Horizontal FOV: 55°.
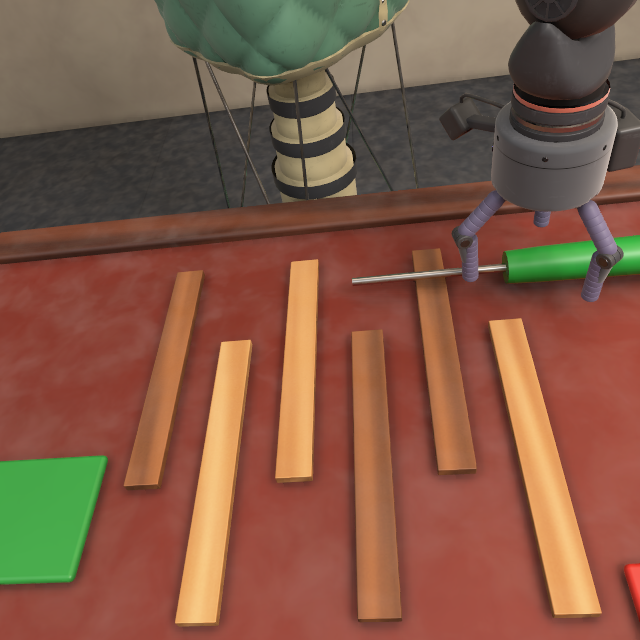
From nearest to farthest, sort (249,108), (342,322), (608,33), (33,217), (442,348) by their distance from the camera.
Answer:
(608,33) → (442,348) → (342,322) → (33,217) → (249,108)

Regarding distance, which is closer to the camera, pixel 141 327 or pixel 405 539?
pixel 405 539

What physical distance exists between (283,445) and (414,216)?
291 mm

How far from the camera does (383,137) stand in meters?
2.067

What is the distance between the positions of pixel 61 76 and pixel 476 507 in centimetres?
236.3

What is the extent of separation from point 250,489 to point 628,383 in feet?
1.003

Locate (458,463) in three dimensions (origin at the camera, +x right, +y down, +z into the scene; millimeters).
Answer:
(101, 105, 444)

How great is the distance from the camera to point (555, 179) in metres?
0.427

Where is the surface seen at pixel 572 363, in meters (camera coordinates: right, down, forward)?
(0.206, 0.036, 0.497)

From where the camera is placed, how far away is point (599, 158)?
16.58 inches

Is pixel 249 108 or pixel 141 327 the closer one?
pixel 141 327

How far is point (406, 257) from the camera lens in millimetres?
609

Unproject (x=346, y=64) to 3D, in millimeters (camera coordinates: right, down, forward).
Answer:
(96, -928, 2207)

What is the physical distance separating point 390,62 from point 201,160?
2.525ft

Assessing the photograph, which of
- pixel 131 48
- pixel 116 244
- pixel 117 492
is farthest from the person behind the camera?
pixel 131 48

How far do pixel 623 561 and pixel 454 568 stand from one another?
107 millimetres

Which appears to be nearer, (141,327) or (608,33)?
(608,33)

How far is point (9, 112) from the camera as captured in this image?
2.374 meters

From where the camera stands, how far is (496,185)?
0.467 metres

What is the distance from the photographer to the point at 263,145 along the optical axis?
214.2cm

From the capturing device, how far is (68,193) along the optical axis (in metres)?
2.114

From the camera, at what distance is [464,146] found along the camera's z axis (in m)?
1.964

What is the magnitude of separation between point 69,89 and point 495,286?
2.223 metres
